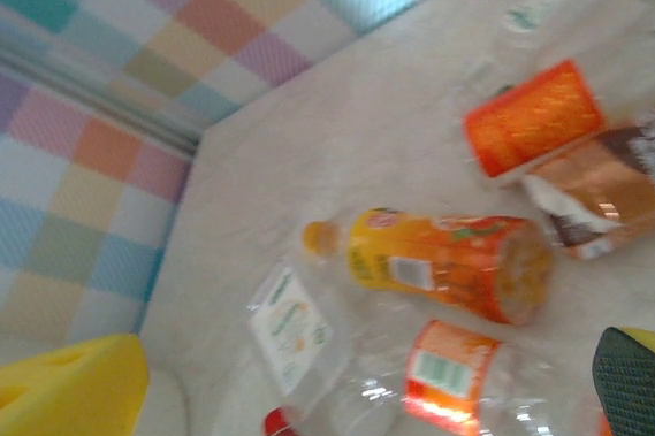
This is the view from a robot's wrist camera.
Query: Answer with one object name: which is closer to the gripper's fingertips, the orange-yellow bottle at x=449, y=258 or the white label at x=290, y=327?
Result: orange-yellow bottle
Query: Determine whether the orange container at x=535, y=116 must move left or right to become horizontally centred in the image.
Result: left
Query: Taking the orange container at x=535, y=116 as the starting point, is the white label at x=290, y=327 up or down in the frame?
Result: down
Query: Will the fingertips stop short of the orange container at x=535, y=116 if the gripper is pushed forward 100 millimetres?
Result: Yes.
